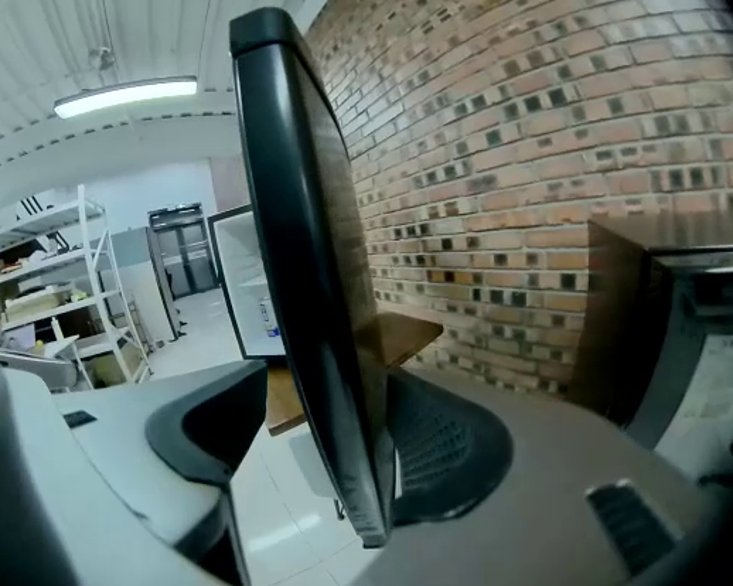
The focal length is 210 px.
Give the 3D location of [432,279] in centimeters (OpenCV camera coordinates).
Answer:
(26.5, -5.0, 85.9)

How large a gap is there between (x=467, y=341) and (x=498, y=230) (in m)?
0.438

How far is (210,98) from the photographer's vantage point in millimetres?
1302

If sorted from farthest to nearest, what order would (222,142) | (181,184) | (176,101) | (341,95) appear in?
(181,184)
(222,142)
(176,101)
(341,95)

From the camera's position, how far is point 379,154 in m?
0.811

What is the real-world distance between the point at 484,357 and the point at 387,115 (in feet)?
3.383

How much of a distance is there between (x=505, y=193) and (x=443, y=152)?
9.82 inches

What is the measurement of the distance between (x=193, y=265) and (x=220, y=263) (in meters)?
5.244

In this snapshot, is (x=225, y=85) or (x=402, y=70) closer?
(x=402, y=70)

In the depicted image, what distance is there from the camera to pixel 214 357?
6.894 ft

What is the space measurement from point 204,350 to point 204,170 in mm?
4303

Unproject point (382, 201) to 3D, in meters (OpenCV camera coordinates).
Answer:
(0.080, -0.403, 0.901)

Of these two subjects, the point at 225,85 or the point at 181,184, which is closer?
the point at 225,85

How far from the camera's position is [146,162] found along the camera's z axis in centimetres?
145.5

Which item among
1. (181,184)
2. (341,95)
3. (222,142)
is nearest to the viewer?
(341,95)

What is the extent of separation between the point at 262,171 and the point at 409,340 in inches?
27.12

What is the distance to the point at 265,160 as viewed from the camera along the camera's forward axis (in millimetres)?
66

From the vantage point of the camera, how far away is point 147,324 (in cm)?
221.1

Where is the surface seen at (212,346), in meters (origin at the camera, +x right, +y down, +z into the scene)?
(-1.949, 0.762, 2.361)

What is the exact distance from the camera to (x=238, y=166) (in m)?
2.536

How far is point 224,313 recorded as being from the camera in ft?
11.939

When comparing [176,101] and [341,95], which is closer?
[341,95]

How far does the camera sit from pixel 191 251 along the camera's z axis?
13.342 ft
